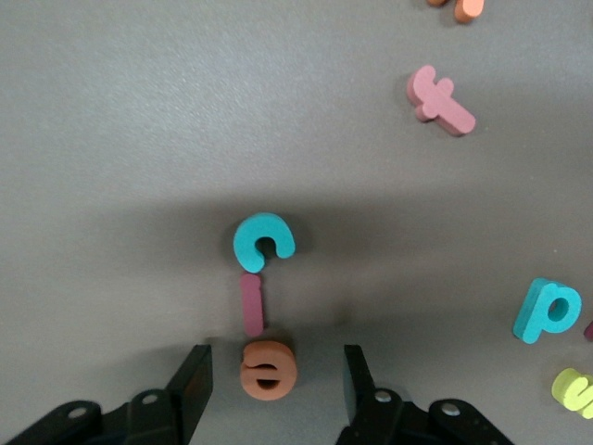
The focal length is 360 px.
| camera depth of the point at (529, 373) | 18.1 cm |
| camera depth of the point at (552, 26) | 15.1 cm |
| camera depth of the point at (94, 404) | 10.9 cm |
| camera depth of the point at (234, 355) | 16.1 cm |
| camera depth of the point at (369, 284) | 16.2 cm |
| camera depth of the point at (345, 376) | 15.1 cm |
